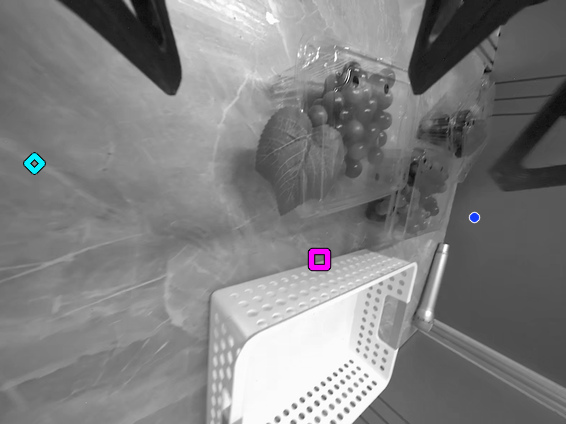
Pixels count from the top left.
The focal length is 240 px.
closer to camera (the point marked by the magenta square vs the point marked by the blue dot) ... The point marked by the magenta square
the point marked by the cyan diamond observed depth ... 0.148 meters
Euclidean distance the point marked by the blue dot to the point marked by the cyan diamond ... 0.851 meters
